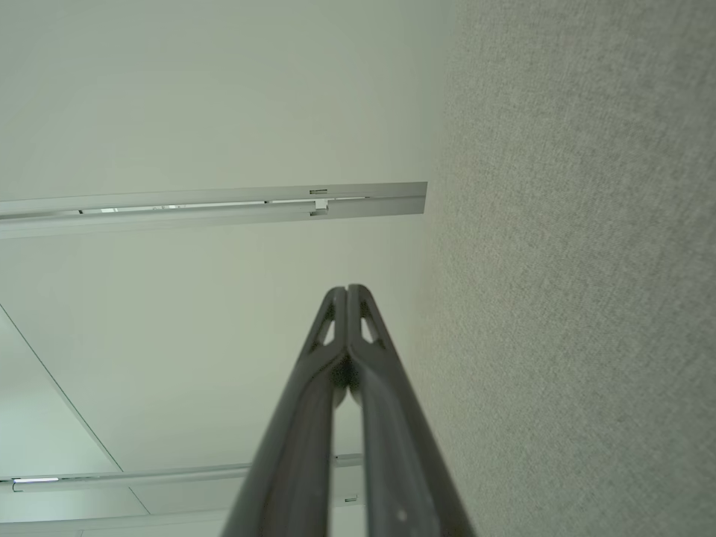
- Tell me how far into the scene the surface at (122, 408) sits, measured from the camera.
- 100.3 cm
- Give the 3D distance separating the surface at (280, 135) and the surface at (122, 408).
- 90.0 cm
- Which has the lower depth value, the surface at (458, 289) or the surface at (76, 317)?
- the surface at (458, 289)
